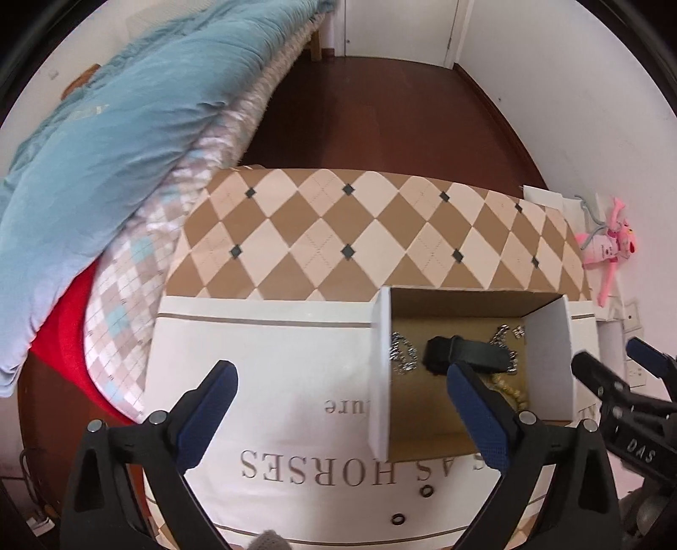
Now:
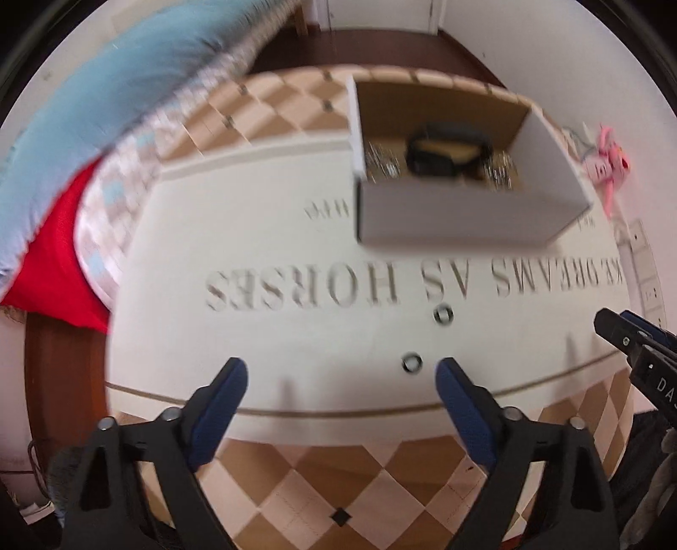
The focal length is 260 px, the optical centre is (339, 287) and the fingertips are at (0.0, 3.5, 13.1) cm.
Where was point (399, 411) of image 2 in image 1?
[384, 543]
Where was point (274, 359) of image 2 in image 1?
[297, 515]
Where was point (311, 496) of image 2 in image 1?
out of view
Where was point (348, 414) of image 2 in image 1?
[347, 544]
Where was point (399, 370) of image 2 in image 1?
[388, 523]
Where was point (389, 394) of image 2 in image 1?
[378, 534]
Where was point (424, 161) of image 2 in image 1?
[441, 365]
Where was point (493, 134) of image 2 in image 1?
[514, 311]
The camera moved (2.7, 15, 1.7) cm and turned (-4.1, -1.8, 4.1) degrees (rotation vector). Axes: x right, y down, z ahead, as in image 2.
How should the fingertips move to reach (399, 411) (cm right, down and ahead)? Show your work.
Same point in image 1: (384, 543)
Lens distortion: too large to triangulate
Depth by eye ≈ 15.2 cm
Right of the camera ≈ 3.9 cm
Down from the camera ≈ 8.1 cm
From the fingertips = (right, down, depth) - fingertips = (3.9, 8.1, 15.2) - (0.0, 3.5, 13.1) = (3.9, 4.6, 2.1) cm
Would the fingertips close on that exact spot? no
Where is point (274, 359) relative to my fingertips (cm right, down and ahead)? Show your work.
Same point in image 1: (297, 515)
Lens distortion: too large to triangulate
Depth by eye ≈ 16.7 cm
Right of the camera ≈ -4.4 cm
Down from the camera ≈ 4.9 cm
From the fingertips = (right, down, depth) - fingertips = (-4.4, 4.9, 16.7) - (0.0, 3.5, 13.1) = (-4.4, 1.4, 3.6) cm
Would the fingertips close on that exact spot? no
